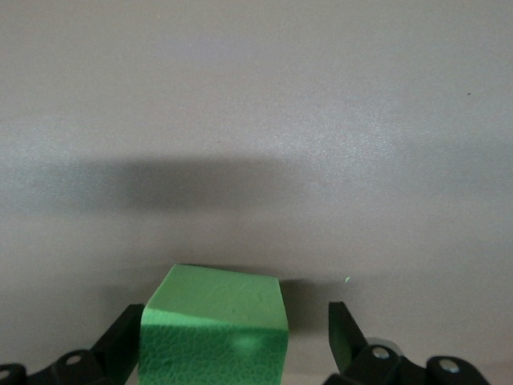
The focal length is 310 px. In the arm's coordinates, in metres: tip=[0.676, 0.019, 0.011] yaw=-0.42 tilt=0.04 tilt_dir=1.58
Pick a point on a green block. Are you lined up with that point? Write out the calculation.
Green block: pixel (215, 333)
Going straight down, the gripper lands at: (237, 306)
Error right in the picture ≈ -0.005 m
Error up in the picture ≈ 0.007 m (measured in the arm's xy plane; from this camera angle, the point appears below the landing spot)
Picture right, in the arm's axes = (cos(yaw), sin(yaw)) = (cos(-0.42), sin(-0.42)) = (0.913, -0.408)
Picture up, in the arm's axes = (-sin(yaw), cos(yaw)) = (0.408, 0.913)
Move = error right × picture right + error up × picture up = -0.005 × (0.913, -0.408) + 0.007 × (0.408, 0.913) = (-0.002, 0.008) m
Goal = tip + move = (0.676, 0.019) + (-0.002, 0.008) = (0.674, 0.027) m
Distance to move = √((-0.002)² + 0.008²) = 0.008 m
Lined up (within 0.02 m)? 0.008 < 0.02, so yes
